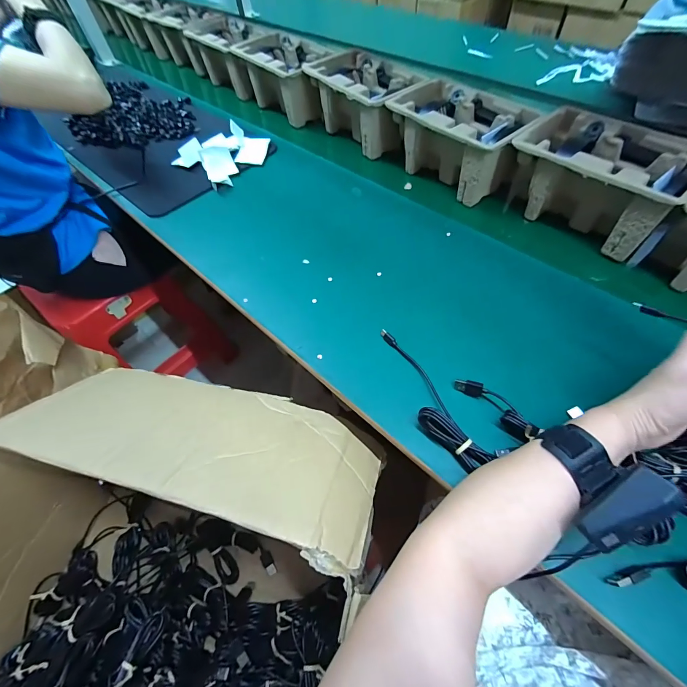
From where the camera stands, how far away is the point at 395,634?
0.202 meters

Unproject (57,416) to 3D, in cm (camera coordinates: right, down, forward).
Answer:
(-35.4, 9.0, 41.3)

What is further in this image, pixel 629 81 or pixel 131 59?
pixel 131 59

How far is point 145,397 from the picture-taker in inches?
18.48

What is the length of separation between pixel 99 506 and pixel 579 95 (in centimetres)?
128.1

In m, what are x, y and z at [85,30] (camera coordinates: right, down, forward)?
(-0.749, -0.909, 0.971)

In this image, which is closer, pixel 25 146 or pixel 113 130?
pixel 25 146

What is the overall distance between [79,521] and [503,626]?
1.991ft

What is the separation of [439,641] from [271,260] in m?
0.485

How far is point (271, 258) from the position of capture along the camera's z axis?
1.747ft

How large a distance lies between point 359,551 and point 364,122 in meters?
0.679

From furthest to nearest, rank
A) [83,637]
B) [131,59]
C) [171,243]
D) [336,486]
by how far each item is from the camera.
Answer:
1. [131,59]
2. [171,243]
3. [83,637]
4. [336,486]

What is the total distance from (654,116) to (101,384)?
3.674 feet

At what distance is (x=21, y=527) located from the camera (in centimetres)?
44.9

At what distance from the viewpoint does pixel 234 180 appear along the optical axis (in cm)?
64.9

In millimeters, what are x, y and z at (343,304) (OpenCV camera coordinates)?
(0, -57, 485)

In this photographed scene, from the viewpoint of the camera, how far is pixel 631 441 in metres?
0.279

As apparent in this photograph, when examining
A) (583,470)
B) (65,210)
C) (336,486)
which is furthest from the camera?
(65,210)

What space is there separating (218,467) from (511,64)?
3.789 ft

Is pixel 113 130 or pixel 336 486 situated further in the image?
pixel 113 130

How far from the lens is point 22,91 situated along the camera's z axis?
51.2cm

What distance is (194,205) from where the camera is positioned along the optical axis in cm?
61.9

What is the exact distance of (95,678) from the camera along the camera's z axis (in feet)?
1.284
